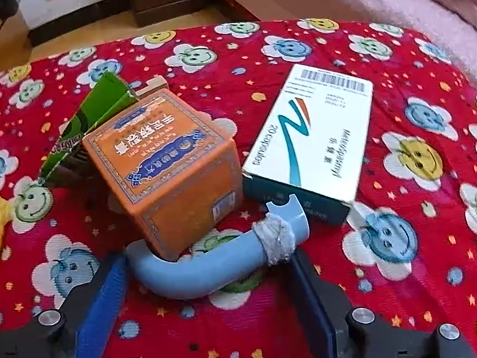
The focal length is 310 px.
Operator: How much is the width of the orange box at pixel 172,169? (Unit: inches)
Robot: The orange box at pixel 172,169: about 1.7 inches.
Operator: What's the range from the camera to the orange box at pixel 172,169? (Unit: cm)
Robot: Depth: 10.2 centimetres.
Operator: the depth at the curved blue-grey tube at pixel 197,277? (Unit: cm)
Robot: The depth is 10.5 centimetres.
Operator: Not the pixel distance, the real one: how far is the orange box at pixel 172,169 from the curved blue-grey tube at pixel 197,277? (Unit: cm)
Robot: About 3.9 centimetres.
